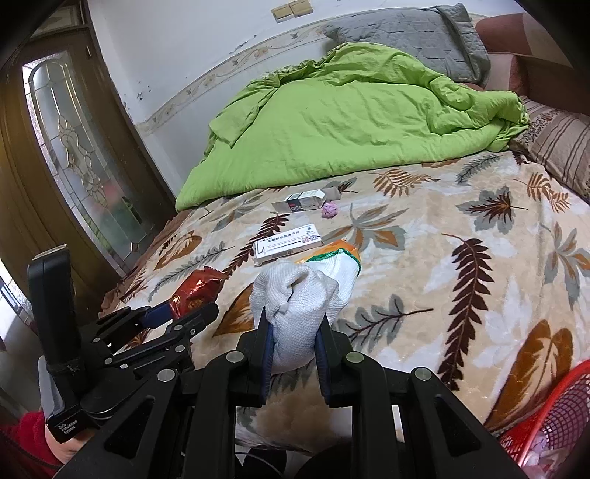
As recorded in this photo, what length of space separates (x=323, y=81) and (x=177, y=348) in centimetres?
93.1

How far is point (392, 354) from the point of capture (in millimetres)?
188

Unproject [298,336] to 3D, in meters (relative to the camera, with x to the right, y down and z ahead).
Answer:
(0.003, 0.038, 0.100)

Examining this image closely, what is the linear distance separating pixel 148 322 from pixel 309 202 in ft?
1.251

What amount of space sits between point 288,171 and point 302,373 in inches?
21.43

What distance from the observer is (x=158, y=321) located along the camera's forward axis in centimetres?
17.7

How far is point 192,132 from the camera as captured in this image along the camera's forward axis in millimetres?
1016

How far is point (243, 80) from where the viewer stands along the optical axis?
0.803 meters

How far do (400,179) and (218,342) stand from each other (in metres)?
0.476

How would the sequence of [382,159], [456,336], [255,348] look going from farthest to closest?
[382,159] > [456,336] > [255,348]

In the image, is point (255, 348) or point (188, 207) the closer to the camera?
point (255, 348)

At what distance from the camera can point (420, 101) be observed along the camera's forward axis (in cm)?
48.5

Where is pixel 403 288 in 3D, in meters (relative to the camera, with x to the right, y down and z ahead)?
(0.131, 0.040, 0.238)

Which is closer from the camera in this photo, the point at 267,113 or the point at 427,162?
the point at 427,162

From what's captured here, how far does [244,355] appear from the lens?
7.8 cm

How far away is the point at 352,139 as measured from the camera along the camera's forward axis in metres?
0.574

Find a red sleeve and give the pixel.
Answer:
(26, 442)

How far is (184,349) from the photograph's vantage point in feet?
0.411
